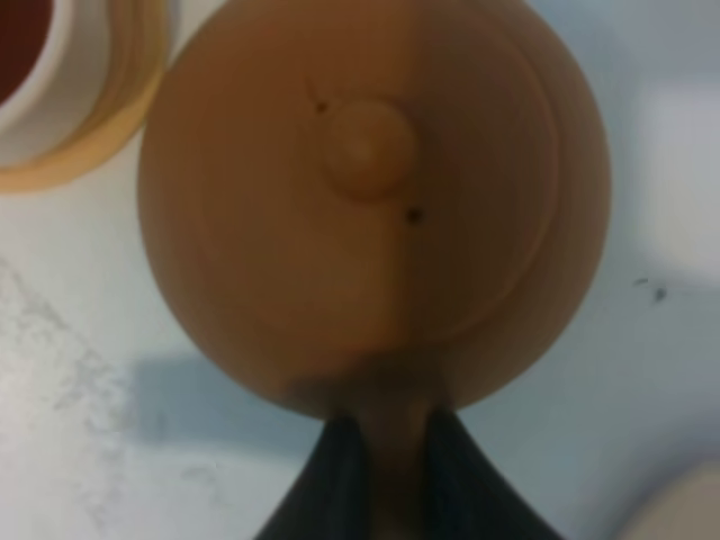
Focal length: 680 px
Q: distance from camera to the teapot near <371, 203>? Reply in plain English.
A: Around 13.6 cm.
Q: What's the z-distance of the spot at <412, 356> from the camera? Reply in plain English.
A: It's 13.3 cm away.
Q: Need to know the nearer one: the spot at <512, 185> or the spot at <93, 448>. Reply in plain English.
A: The spot at <512, 185> is nearer.
